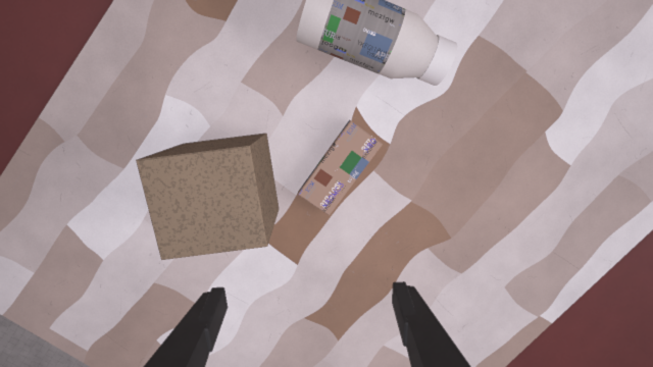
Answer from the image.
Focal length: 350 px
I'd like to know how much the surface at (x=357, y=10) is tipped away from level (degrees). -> ~14 deg
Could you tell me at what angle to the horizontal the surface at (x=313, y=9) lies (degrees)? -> ~10 deg
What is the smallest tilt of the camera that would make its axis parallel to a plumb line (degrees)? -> ~14 deg
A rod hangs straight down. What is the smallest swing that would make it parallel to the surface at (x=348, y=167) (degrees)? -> ~90 deg
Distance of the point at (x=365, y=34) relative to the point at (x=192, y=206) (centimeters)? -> ~14.5 cm
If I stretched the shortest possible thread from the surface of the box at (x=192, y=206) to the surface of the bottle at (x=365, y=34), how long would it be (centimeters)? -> ~6.7 cm
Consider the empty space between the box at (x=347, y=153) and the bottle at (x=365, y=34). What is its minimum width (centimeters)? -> ~3.7 cm
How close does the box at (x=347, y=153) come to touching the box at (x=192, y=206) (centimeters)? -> ~1.7 cm
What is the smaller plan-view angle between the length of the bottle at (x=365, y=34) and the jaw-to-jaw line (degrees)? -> ~22 deg
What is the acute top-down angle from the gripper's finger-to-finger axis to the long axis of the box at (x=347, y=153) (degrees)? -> ~53 deg
